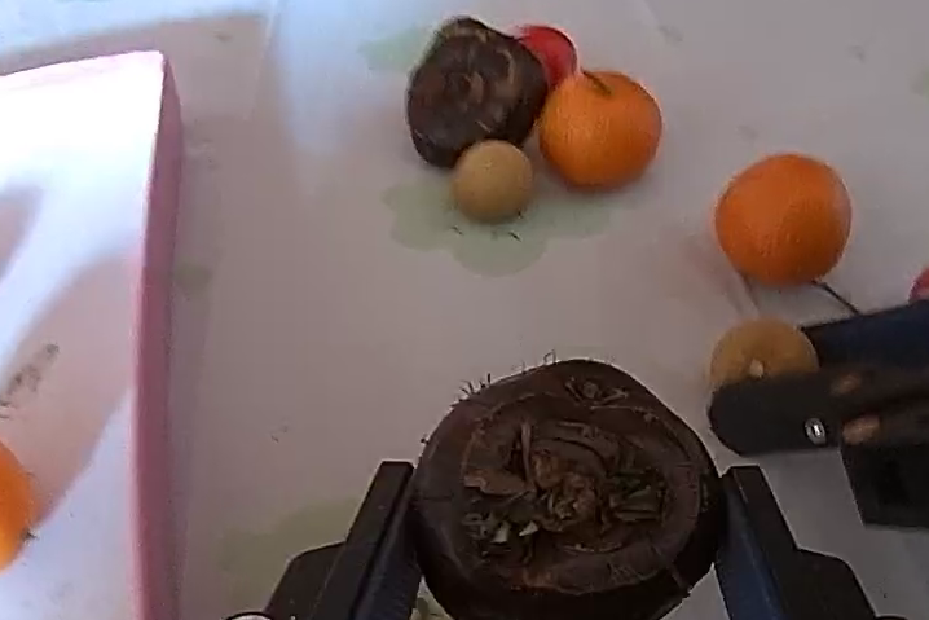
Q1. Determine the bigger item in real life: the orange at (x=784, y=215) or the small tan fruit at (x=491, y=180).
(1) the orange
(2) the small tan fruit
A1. 1

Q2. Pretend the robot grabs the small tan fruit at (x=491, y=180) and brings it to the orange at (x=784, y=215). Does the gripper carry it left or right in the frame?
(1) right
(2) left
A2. 1

